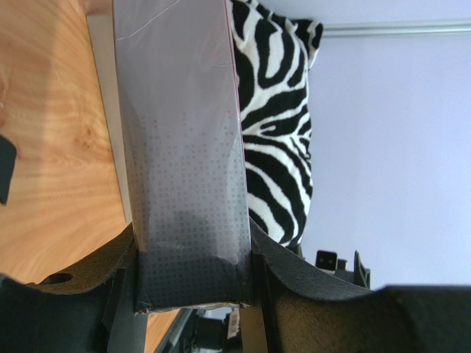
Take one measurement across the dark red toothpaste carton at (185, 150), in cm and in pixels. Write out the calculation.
True size ≈ 3.9 cm
Edges: (124, 156), (242, 146)
Size in pixels = √((242 − 124)² + (156 − 146)²) = 118 px
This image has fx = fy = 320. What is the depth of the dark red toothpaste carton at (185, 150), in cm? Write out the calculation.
Distance = focal length × true size / size in pixels = 320 × 3.9 / 118 = 10.6 cm
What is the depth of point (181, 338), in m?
0.58
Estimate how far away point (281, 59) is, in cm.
77.4
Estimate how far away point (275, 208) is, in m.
0.76
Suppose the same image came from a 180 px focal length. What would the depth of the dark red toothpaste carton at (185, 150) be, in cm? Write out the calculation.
Distance = focal length × true size / size in pixels = 180 × 3.9 / 118 = 5.9 cm
